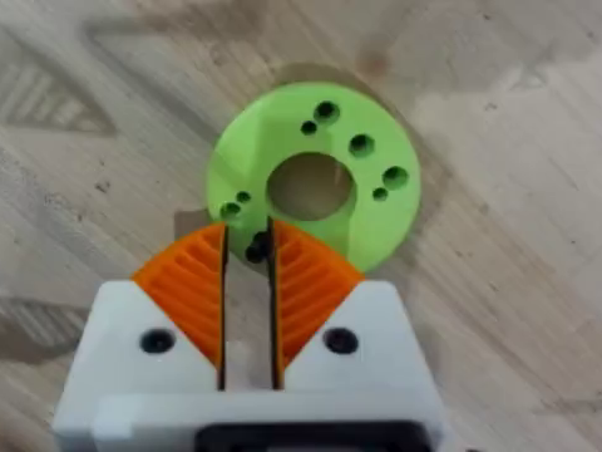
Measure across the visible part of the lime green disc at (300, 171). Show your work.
Real span: about 9.2 cm
Edge pixels: (210, 161), (420, 185)
Apparent span = sqrt((420 - 210)^2 + (185 - 161)^2) = 211 px
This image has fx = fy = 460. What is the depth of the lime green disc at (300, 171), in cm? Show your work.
Distance from the camera = focal length * real span / apparent span = 460 * 9.2 / 211 = 20.1 cm
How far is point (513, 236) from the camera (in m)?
0.21
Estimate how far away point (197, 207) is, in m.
0.22
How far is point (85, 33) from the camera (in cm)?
19.5
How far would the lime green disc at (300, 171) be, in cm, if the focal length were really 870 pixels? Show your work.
Distance from the camera = focal length * real span / apparent span = 870 * 9.2 / 211 = 37.9 cm
